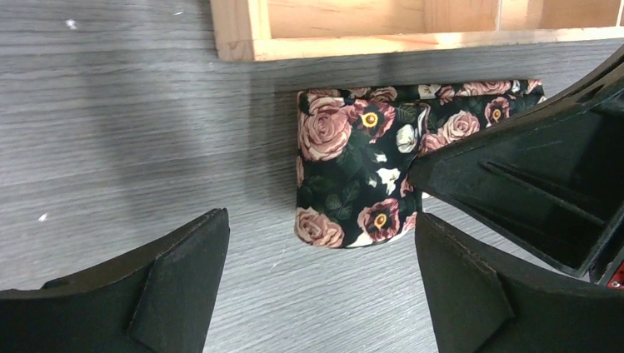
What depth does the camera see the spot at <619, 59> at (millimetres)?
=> 125
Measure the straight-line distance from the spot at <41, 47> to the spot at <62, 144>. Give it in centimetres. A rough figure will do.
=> 3
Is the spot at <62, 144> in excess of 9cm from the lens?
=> yes
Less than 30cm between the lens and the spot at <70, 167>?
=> yes
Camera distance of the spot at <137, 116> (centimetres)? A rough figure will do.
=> 15
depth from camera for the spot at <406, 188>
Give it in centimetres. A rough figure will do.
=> 17
